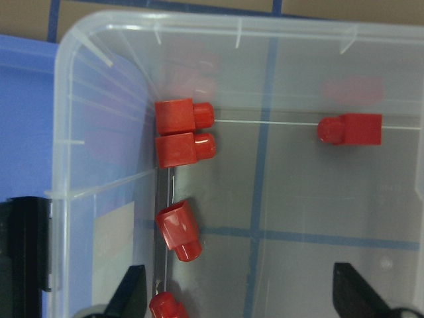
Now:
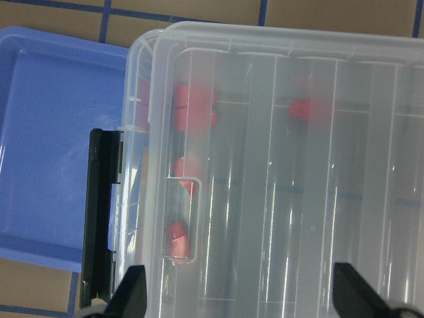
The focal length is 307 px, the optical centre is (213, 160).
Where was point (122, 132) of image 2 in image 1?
[50, 202]
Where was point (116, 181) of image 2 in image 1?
[46, 287]
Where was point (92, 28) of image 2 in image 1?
[37, 22]
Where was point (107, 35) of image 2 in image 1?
[58, 30]
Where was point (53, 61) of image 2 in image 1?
out of view
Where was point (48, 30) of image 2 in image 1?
out of view
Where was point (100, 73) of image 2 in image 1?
[50, 84]
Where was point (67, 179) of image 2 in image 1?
hidden
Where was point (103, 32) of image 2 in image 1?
[53, 25]
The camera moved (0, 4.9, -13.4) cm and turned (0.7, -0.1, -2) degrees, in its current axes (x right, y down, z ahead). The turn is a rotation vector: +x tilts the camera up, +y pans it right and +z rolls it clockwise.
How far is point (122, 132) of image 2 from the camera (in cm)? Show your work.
Match in image 1: (50, 202)
Lens distortion: small
Corrected for the turn = (50, 202) rotated by (-0.7, 0.1, 2) degrees = (49, 200)
Disparity in x = 49 − 122 = -73 px
Pixels from centre = 49 − 213 = -164 px
Depth = (focal length × move right − pixels from centre × move ahead) ÷ disparity = (307 × 0 − (-164) × (-13.4)) ÷ (-73) = (0 − 2197.6) ÷ (-73) = -2197.6 ÷ (-73) = 30.1 cm
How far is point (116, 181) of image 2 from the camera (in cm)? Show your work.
Match in image 1: (46, 287)
Lens distortion: small
Corrected for the turn = (46, 287) rotated by (-0.7, 0.1, 2) degrees = (41, 285)
Disparity in y = 285 − 181 = 104 px
Pixels from centre = 285 − 160 = 125 px
Depth = (focal length × move down − pixels from centre × move ahead) ÷ disparity = (307 × 4.9 − 125 × (-13.4)) ÷ 104 = (1504.3 − (-1675)) ÷ 104 = 3179.3 ÷ 104 = 30.6 cm
